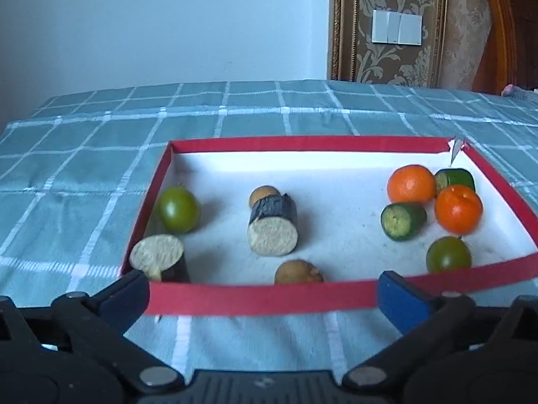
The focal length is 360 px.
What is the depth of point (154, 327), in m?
0.199
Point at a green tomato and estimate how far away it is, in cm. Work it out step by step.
Position in the image: (179, 211)
Edge pixels: (167, 188), (190, 230)
Span in the image = √((190 - 167)² + (230 - 188)²) = 48 px
Actual span ≈ 3.6 cm
Distance from the camera = focal length × actual span / span in the image = 360 × 3.6 / 48 = 27.0 cm
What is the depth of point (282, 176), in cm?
34.2
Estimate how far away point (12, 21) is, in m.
0.617
